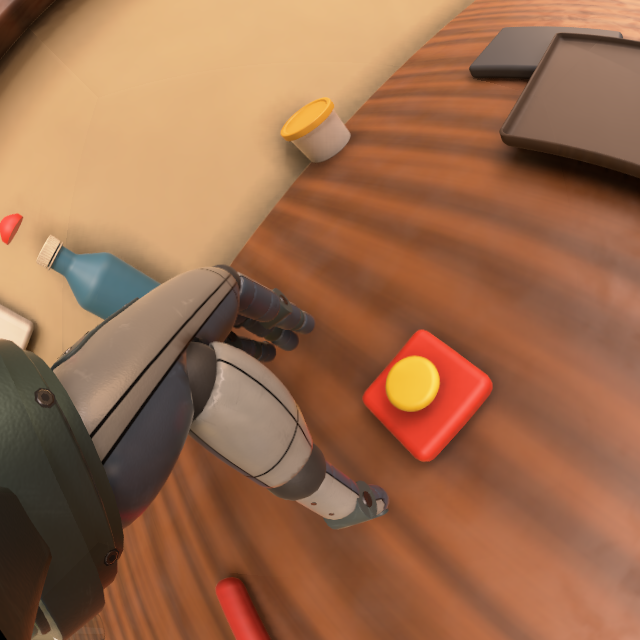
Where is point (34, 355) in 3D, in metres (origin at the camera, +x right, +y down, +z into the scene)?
(-0.058, 0.007, 0.049)

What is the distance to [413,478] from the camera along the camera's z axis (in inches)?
6.31

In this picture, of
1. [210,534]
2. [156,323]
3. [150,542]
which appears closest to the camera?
[156,323]

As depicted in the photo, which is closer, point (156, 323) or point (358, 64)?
point (156, 323)

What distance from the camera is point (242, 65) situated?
1.032 ft

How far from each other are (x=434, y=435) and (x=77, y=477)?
5.87 inches

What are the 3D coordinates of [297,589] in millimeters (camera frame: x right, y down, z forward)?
(-14, 173, 161)

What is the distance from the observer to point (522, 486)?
0.408ft

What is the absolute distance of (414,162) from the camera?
0.890 ft

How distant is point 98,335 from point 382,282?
19.7cm

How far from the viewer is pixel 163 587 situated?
222 millimetres

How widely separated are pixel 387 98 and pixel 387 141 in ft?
0.369

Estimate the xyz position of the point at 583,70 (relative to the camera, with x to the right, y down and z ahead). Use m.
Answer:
(0.239, -0.226, 0.166)

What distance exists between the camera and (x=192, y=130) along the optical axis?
1.062ft

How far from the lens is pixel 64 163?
253 millimetres

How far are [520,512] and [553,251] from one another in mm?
149

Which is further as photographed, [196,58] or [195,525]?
[196,58]

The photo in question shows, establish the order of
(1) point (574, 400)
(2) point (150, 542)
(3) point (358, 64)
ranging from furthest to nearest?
(3) point (358, 64) > (2) point (150, 542) > (1) point (574, 400)

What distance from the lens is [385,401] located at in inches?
6.80

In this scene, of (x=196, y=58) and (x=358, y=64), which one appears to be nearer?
(x=196, y=58)

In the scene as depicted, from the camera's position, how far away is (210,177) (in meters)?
0.364

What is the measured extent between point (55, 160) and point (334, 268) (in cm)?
32.7

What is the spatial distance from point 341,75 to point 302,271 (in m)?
0.334
